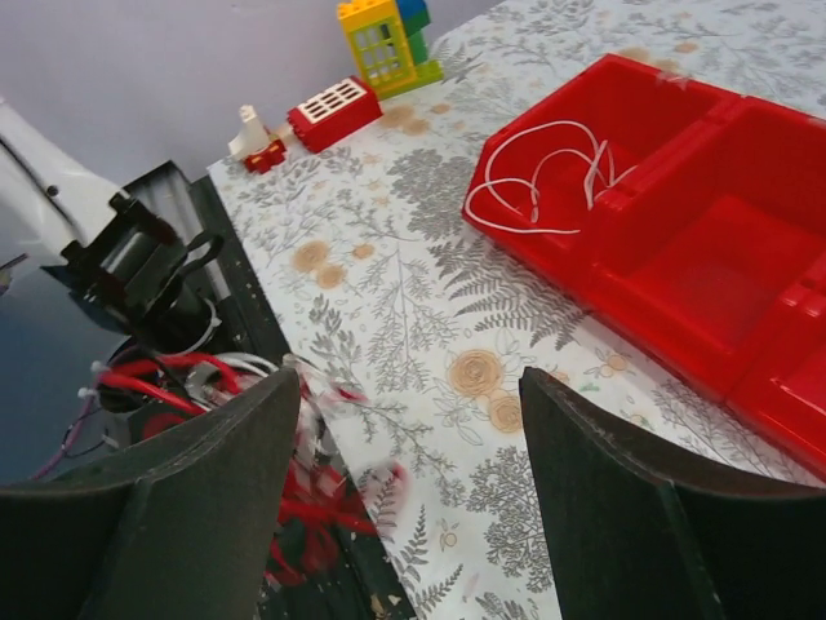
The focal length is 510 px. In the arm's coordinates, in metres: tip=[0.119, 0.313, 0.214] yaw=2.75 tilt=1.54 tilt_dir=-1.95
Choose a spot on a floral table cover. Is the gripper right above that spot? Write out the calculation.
Floral table cover: at (385, 289)
Going straight down, the gripper lands at: (502, 549)
Gap right in the picture: about -0.079 m
Gap up in the picture: about 0.215 m
Picture right, in the arm's axes = (cos(yaw), sin(yaw)) = (cos(2.75), sin(2.75)) = (-0.924, 0.382)
Picture up, in the arm's axes = (-sin(yaw), cos(yaw)) = (-0.382, -0.924)
Move = gap right * picture right + gap up * picture up = -0.079 * (-0.924, 0.382) + 0.215 * (-0.382, -0.924) = (-0.009, -0.229) m
Goal = tip + move = (0.119, 0.313) + (-0.009, -0.229) = (0.110, 0.084) m
Distance to move = sqrt((-0.009)^2 + (-0.229)^2) = 0.229 m
Lined up (within 0.02 m)? 0.229 >= 0.02, so no
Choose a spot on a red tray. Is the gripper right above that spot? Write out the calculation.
Red tray: at (698, 257)
Going straight down, the gripper lands at: (502, 549)
Gap right in the picture: about 0.168 m
Gap up in the picture: about 0.191 m
Picture right, in the arm's axes = (cos(yaw), sin(yaw)) = (cos(2.75), sin(2.75)) = (-0.924, 0.382)
Picture up, in the arm's axes = (-sin(yaw), cos(yaw)) = (-0.382, -0.924)
Move = gap right * picture right + gap up * picture up = 0.168 * (-0.924, 0.382) + 0.191 * (-0.382, -0.924) = (-0.228, -0.112) m
Goal = tip + move = (0.119, 0.313) + (-0.228, -0.112) = (-0.109, 0.201) m
Distance to move = sqrt((-0.228)^2 + (-0.112)^2) = 0.254 m
Lined up (within 0.02 m)? 0.254 >= 0.02, so no
